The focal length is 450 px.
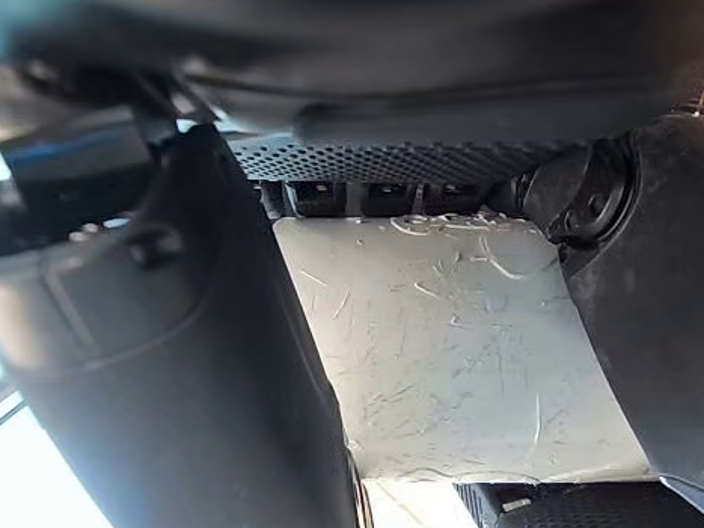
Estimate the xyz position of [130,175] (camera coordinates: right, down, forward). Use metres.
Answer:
(-0.025, -0.010, 0.052)

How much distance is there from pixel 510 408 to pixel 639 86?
57mm

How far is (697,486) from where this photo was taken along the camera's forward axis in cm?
8.2

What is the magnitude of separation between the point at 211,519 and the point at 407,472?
0.121 ft

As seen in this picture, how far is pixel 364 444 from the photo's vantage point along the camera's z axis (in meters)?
0.083

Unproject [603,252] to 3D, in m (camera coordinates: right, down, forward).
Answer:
(0.044, -0.002, 0.080)

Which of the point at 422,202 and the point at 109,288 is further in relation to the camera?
the point at 422,202

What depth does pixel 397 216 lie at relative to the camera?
0.298 ft

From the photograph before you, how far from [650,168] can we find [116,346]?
8.6 centimetres

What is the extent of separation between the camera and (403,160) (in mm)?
73

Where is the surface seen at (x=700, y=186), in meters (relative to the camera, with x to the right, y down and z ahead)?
(0.060, -0.013, 0.079)

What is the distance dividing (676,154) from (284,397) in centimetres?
7.7

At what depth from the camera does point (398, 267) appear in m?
0.088

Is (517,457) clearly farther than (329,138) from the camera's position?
Yes

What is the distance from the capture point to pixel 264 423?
63 mm

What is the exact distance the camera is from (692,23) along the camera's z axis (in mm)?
49

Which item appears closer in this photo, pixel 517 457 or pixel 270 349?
pixel 270 349

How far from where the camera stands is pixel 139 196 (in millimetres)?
53

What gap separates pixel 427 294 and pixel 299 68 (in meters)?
0.050

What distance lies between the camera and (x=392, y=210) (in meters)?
0.089

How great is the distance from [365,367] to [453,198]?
3.6cm
